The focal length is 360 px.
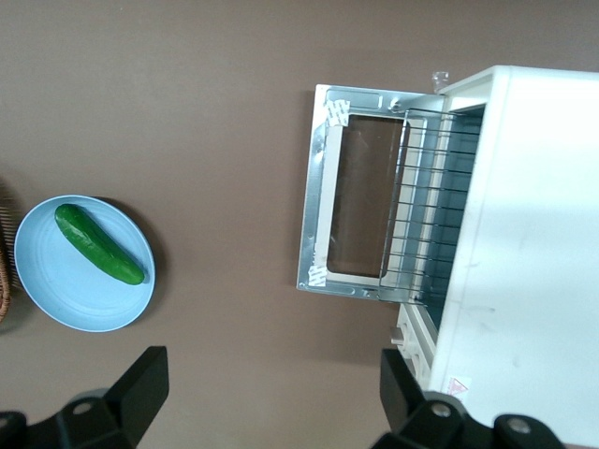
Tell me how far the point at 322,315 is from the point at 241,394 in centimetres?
20.8

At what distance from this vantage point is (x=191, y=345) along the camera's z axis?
1.996ft

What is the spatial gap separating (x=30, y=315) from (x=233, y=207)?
1.347 ft

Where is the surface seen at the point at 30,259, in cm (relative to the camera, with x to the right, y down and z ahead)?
(-43.5, 5.5, 56.8)

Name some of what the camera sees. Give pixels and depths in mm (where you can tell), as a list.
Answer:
- blue plate (56, 299): 585 mm
- metal-framed glass oven door (351, 200)

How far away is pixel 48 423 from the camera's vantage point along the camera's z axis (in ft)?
0.310

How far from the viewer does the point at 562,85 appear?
0.287 m

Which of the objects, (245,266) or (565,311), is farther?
(245,266)

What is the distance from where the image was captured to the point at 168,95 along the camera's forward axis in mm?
512

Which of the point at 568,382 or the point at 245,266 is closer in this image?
the point at 568,382

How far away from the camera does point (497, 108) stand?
0.969 feet

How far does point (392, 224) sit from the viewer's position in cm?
52.7

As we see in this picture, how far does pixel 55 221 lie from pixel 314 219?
38.4 cm

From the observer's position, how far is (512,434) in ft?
0.278

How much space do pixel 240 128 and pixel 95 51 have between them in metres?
0.227

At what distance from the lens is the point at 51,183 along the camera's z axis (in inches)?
21.75

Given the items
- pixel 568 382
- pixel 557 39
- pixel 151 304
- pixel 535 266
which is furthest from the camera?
pixel 151 304

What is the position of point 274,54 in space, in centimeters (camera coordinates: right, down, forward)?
(-4.0, -23.4, 49.2)
